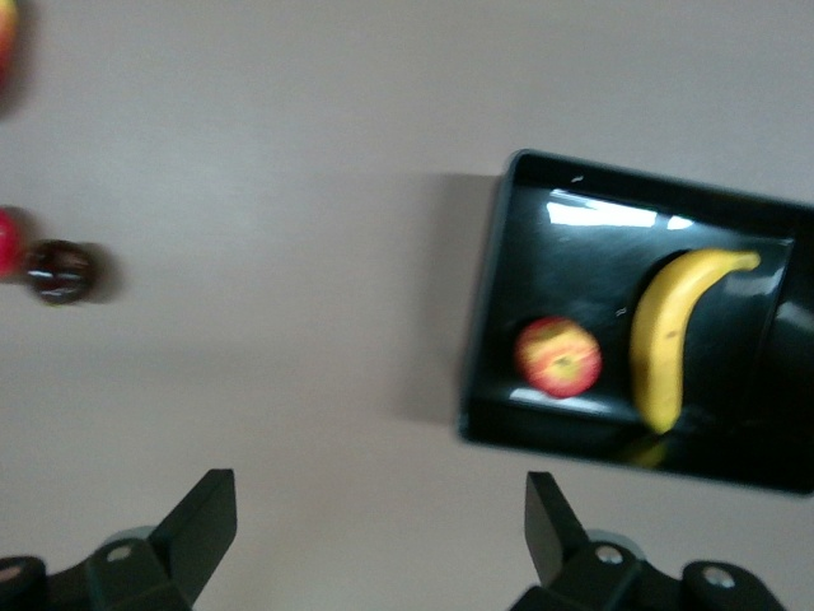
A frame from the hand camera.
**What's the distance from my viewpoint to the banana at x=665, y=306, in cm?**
about 45.4 centimetres

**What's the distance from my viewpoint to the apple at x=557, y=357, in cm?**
about 43.4 centimetres

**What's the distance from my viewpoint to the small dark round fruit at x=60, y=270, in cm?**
about 43.7 centimetres

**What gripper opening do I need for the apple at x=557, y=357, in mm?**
about 78 millimetres

